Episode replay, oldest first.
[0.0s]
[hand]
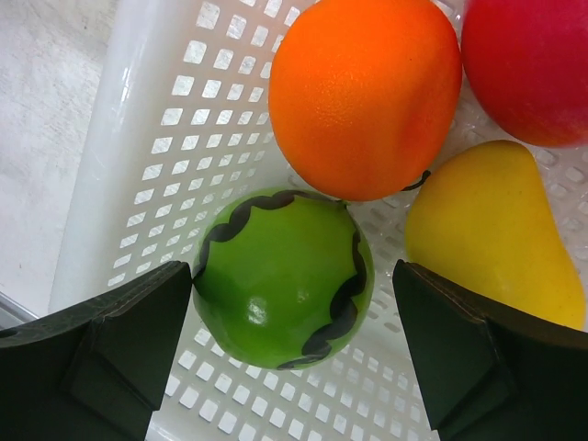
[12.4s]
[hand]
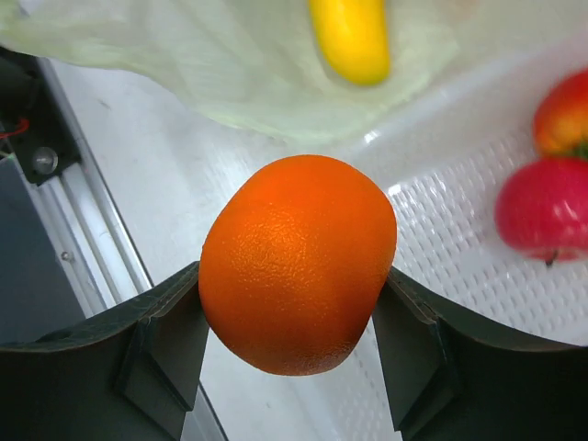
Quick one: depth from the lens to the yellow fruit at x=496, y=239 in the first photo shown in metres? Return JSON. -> {"result_m": 0.125}
